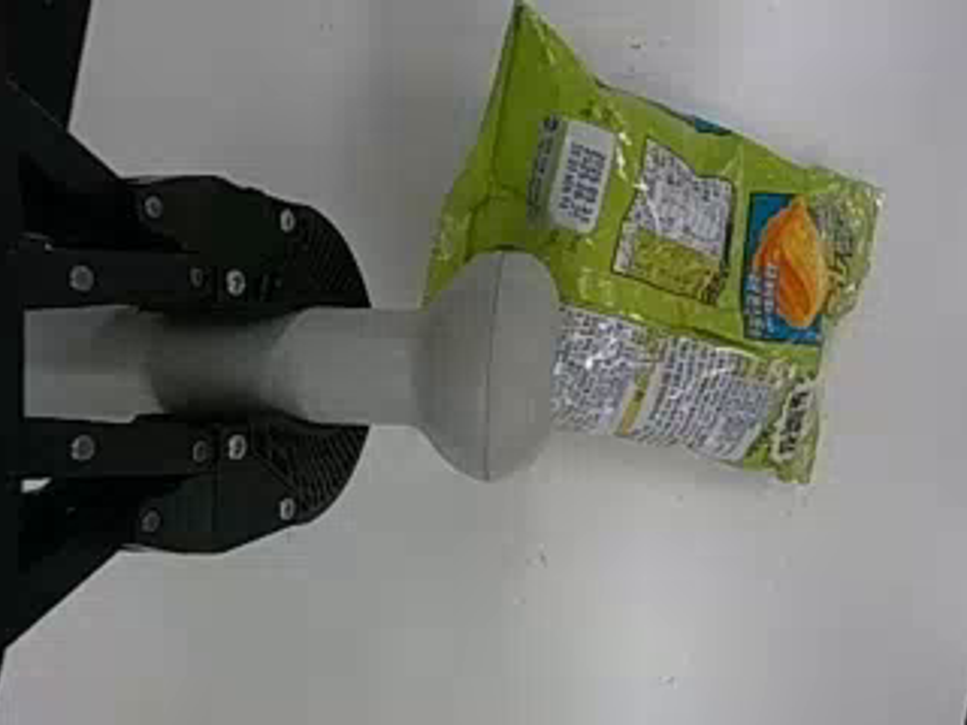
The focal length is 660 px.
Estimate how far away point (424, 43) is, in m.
0.270
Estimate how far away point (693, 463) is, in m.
0.357
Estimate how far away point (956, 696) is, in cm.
48.4
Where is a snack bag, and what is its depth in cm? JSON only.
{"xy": [702, 240], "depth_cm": 28.9}
